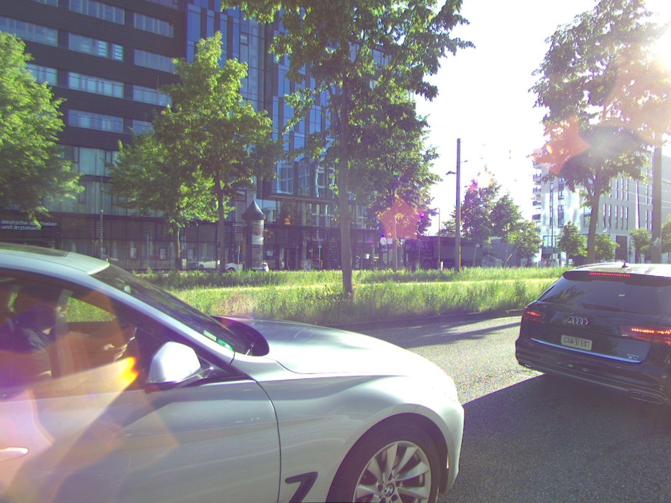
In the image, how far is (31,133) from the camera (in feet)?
76.1

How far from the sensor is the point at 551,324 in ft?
14.7

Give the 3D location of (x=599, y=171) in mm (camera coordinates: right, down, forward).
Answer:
(9317, -2709, 14461)

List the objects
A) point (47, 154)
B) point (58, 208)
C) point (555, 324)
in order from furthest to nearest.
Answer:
point (58, 208), point (47, 154), point (555, 324)

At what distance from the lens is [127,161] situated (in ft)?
87.2

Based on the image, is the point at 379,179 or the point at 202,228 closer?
the point at 379,179

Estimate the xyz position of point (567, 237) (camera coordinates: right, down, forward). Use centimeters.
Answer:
(2916, -175, 5169)

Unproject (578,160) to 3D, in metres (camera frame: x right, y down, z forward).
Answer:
(7.66, -2.77, 12.97)

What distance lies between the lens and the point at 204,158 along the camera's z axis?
711 inches

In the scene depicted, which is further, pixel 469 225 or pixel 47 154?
pixel 469 225

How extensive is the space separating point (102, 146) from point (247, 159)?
2713 cm

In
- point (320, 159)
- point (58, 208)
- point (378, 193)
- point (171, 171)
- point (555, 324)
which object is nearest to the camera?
point (555, 324)

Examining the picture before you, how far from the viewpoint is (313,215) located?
55416 mm

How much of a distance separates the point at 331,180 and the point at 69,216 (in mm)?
36959

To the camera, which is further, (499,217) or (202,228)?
(202,228)

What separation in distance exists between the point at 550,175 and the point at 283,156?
35.4 ft

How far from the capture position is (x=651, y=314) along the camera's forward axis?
366cm

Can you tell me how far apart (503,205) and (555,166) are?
1455 cm

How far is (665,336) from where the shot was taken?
3.67 m

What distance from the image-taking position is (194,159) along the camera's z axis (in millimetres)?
17893

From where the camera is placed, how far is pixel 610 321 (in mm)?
3843

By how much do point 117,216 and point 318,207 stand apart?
24.6 m

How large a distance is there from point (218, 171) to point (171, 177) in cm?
201
